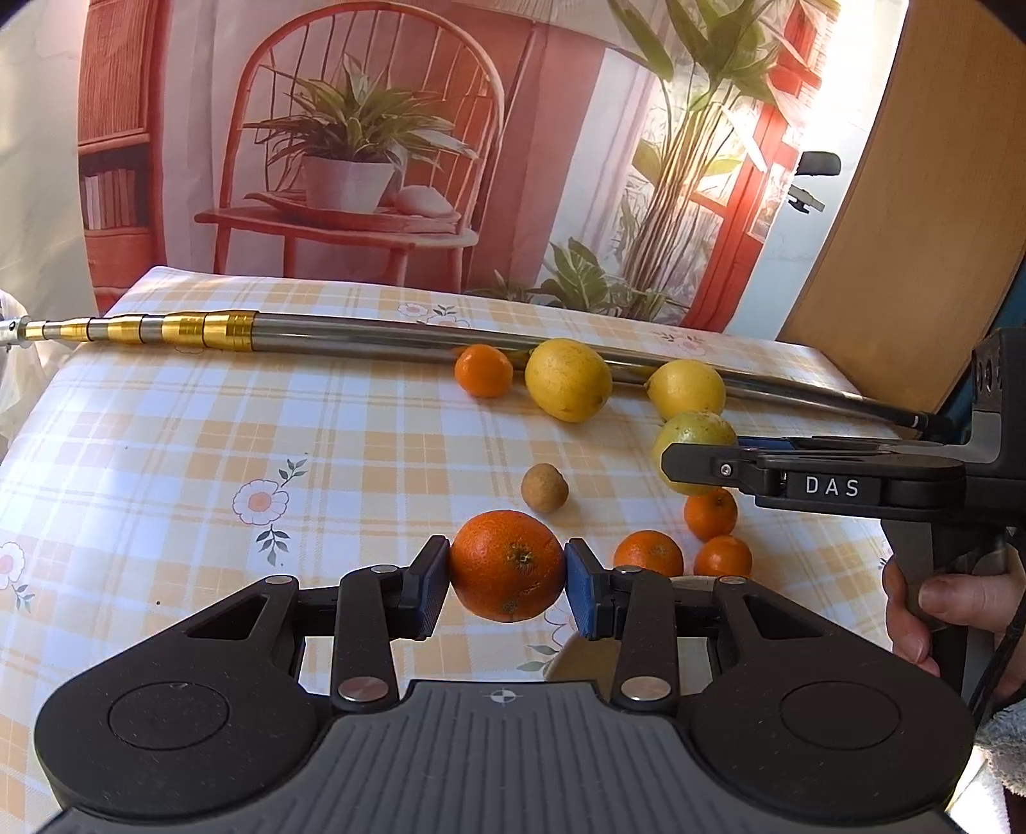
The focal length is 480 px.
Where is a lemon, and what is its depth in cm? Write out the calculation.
Position in the image: (568, 378)
Edges: (536, 347), (598, 410)
Apparent span = sqrt((598 - 536)^2 + (410 - 347)^2) = 88 px
Actual span ≈ 6.0 cm
Depth = focal length * actual span / apparent span = 480 * 6.0 / 88 = 32.7 cm
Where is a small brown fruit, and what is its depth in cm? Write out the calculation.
Position in the image: (543, 487)
Edges: (529, 469), (557, 509)
Apparent span = sqrt((557 - 529)^2 + (509 - 469)^2) = 49 px
Actual span ≈ 2.7 cm
Depth = focal length * actual span / apparent span = 480 * 2.7 / 49 = 26.4 cm
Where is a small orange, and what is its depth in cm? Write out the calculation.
Position in the image: (482, 366)
Edges: (460, 356), (508, 388)
Apparent span = sqrt((508 - 460)^2 + (388 - 356)^2) = 58 px
Actual span ≈ 4.0 cm
Depth = focal length * actual span / apparent span = 480 * 4.0 / 58 = 33.1 cm
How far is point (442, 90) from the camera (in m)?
0.539
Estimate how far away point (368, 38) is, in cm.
46.7
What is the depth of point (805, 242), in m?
0.877
